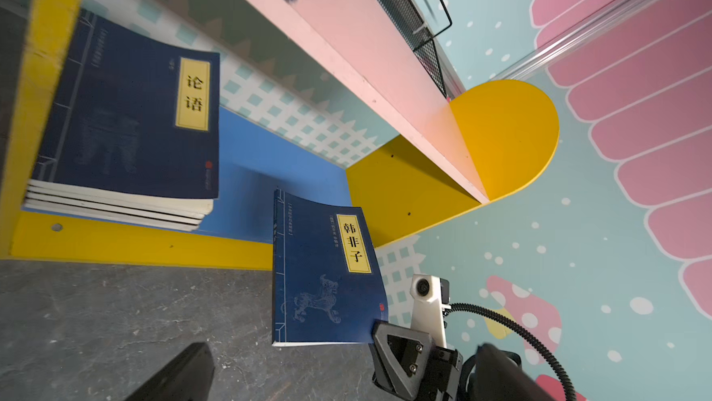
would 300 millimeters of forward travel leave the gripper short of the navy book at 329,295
no
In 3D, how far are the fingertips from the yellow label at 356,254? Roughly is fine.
23 centimeters
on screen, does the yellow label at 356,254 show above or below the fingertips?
above
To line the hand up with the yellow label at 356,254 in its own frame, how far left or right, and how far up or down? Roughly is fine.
right: 2 centimeters; down: 11 centimeters
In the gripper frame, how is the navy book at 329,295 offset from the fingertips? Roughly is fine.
left: 1 centimeter; down: 12 centimeters; forward: 15 centimeters
